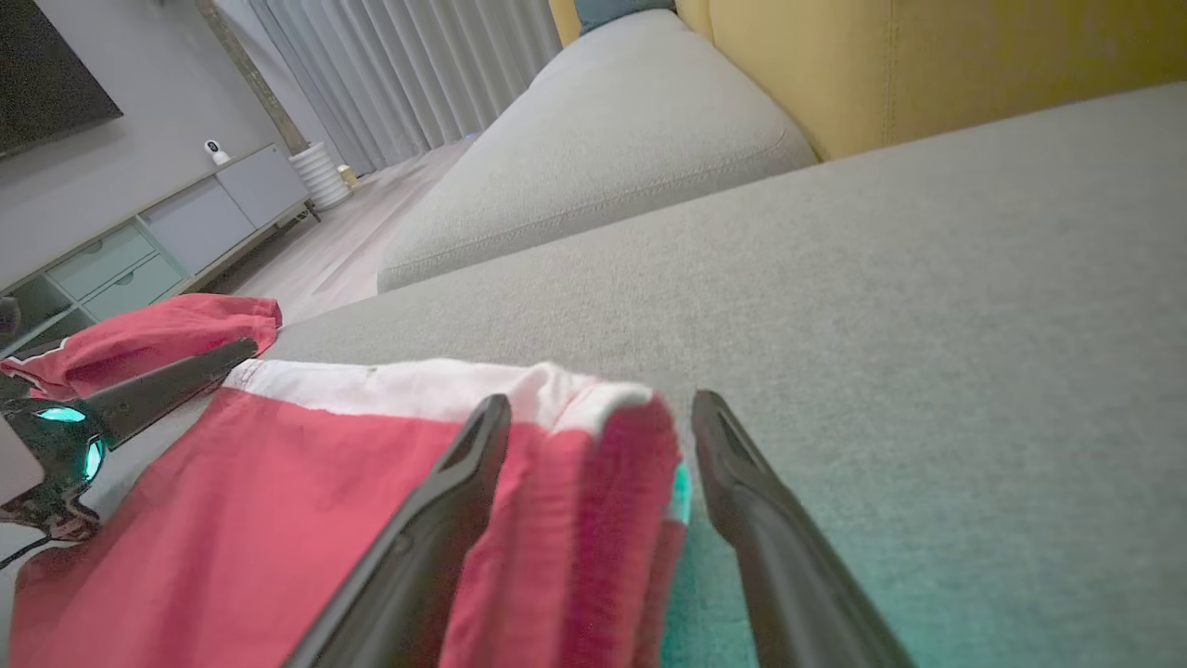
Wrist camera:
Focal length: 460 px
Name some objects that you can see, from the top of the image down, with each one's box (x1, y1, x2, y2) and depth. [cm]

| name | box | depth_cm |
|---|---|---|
| gray curtain | [249, 0, 560, 173] | 329.4 |
| yellow cushion | [678, 0, 1187, 160] | 39.2 |
| gray sofa | [267, 84, 1187, 668] | 13.8 |
| white ribbed pot | [289, 142, 351, 212] | 300.9 |
| gray TV cabinet | [0, 145, 313, 357] | 200.6 |

